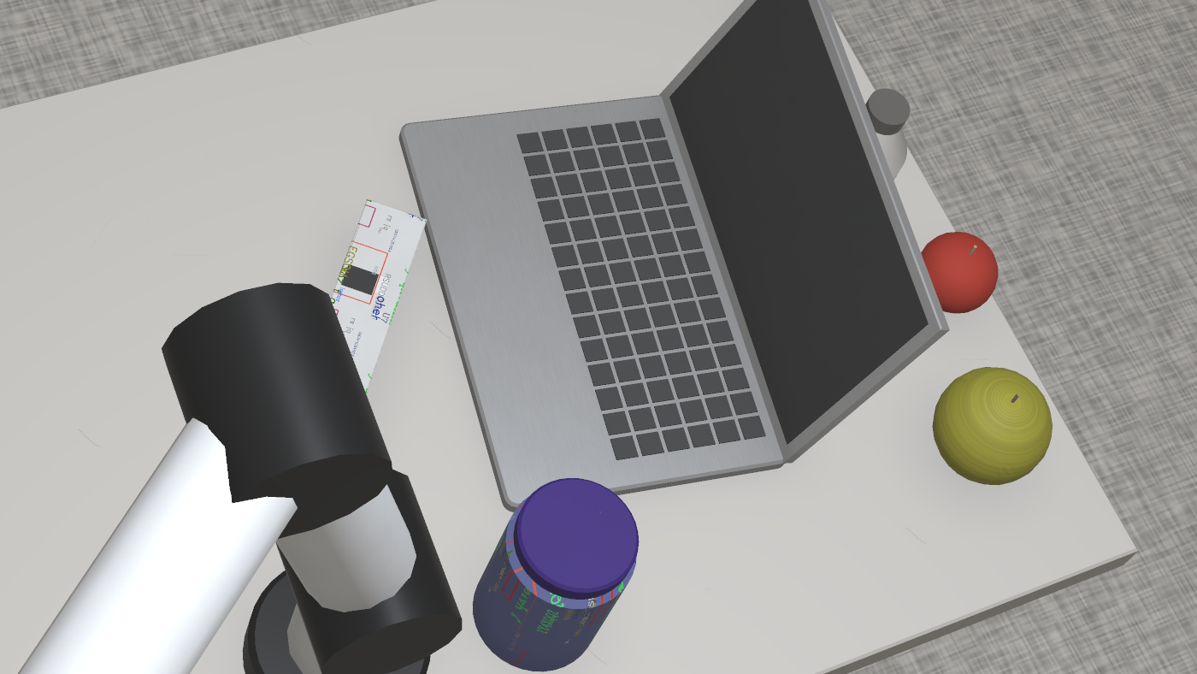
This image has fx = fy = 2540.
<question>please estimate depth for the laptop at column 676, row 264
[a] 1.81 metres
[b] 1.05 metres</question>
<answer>a</answer>
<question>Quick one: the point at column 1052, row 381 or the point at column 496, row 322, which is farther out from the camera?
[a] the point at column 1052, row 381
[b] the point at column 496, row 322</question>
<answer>a</answer>
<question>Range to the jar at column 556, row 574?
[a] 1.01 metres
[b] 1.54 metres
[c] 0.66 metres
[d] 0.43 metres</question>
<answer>b</answer>
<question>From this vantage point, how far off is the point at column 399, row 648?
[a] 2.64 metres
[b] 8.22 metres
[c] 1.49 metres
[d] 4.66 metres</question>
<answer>c</answer>
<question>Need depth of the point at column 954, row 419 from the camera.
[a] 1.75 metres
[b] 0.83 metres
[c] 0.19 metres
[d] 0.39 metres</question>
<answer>a</answer>
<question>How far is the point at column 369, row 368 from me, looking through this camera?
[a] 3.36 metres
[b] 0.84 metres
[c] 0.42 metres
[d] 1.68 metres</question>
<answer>d</answer>
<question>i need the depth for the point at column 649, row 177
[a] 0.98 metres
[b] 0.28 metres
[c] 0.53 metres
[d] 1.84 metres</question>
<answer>d</answer>
